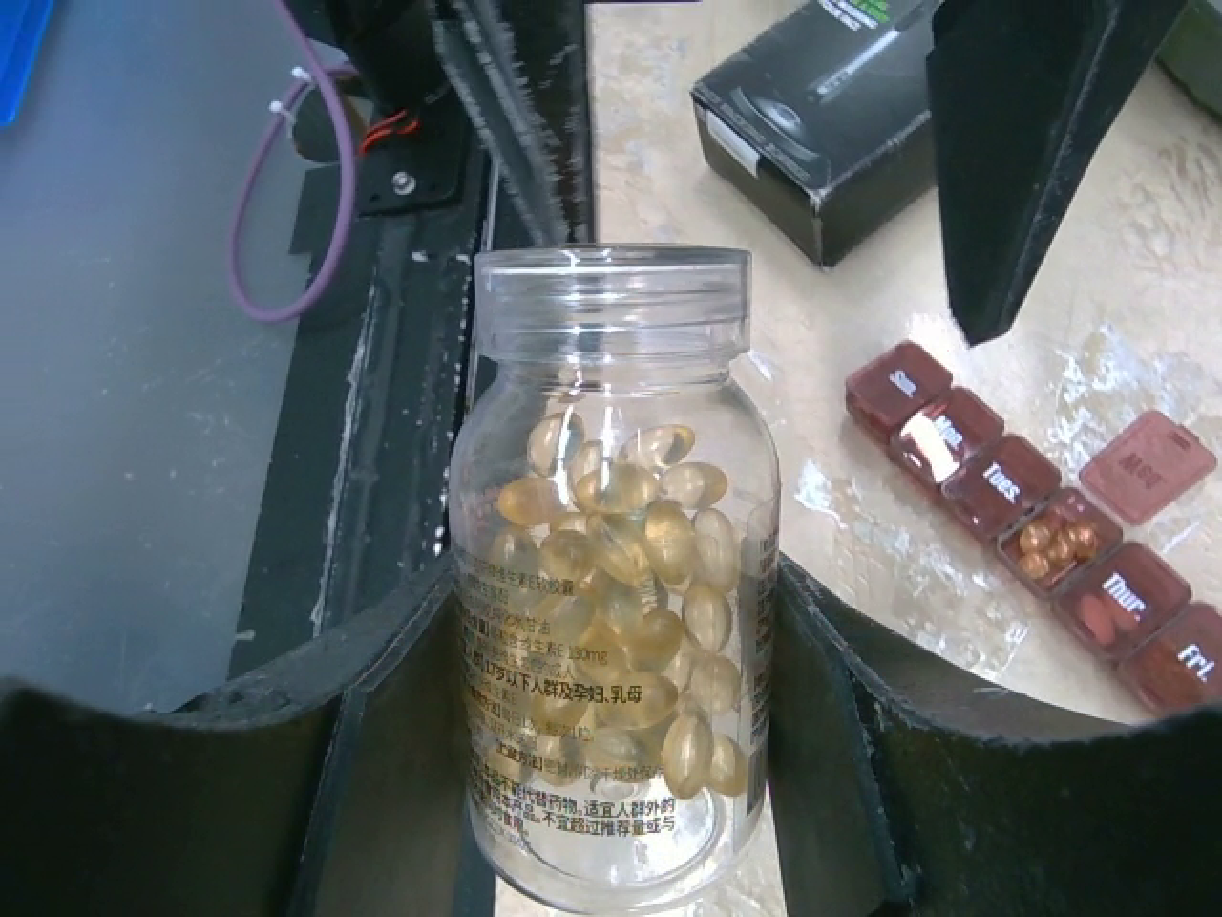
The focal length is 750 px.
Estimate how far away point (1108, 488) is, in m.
0.274
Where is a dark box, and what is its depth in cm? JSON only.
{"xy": [812, 119], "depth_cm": 33.7}
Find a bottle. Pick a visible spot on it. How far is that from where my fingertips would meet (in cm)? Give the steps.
Where the fingertips would meet: pixel (619, 560), depth ≈ 14.9 cm
Bottle: pixel (617, 482), depth ≈ 9.8 cm
Forward = object depth - fingertip depth = 9.8 - 14.9 = -5.1 cm
Right of the fingertips ≈ 0.0 cm
Down from the fingertips ≈ -1.6 cm
Distance = √(forward² + right² + down²) = √((-5.1)² + 0.0² + (-1.6)²) = 5.3 cm
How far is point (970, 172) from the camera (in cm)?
15.3
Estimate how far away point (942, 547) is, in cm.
31.0
